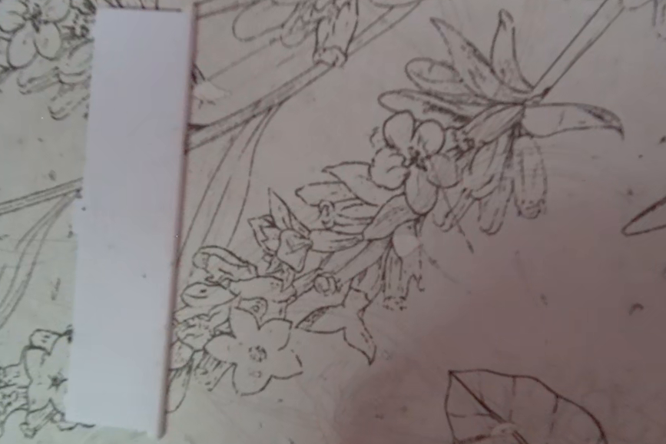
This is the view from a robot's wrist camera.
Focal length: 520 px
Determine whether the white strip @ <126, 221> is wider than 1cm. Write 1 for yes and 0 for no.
1

